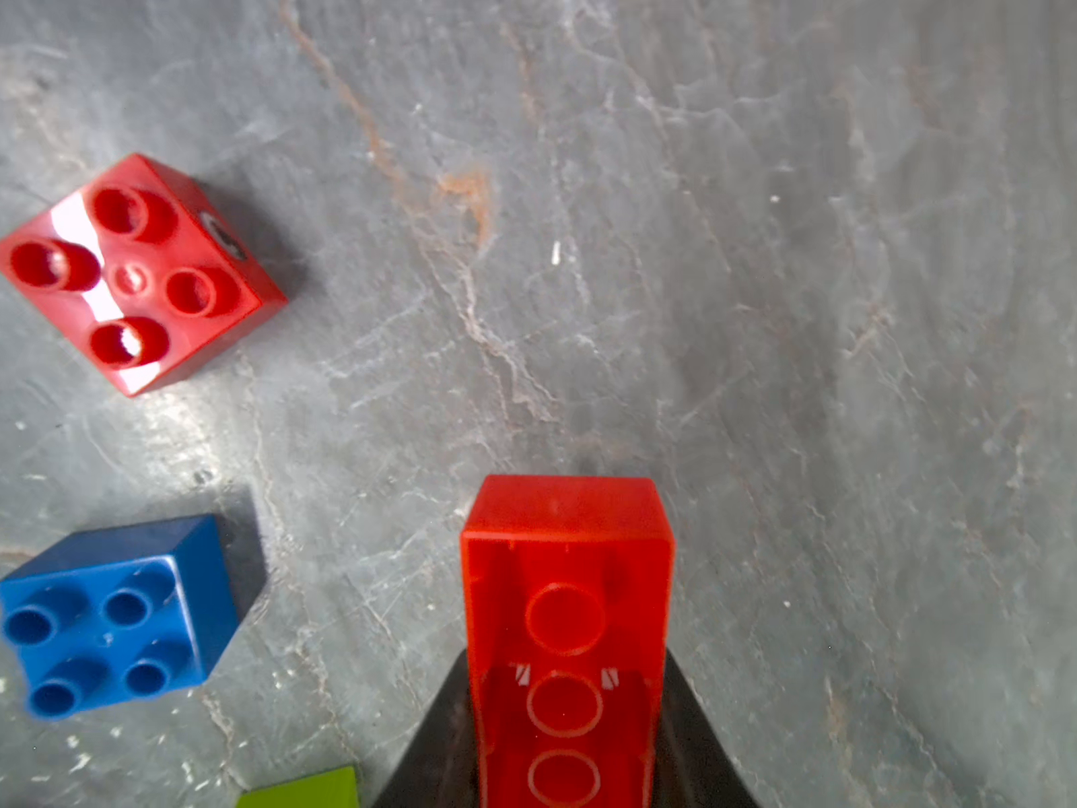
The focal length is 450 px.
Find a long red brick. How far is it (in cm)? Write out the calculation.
Position in the image: (566, 630)
Edge pixels: (468, 641), (665, 641)
Size in pixels = 665 - 468 = 197 px
Physical size ≈ 2.9 cm
Depth = focal length × physical size / size in pixels = 450 × 2.9 / 197 = 6.6 cm
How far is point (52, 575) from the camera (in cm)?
9.3
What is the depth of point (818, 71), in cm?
13.5
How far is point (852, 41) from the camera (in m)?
0.136
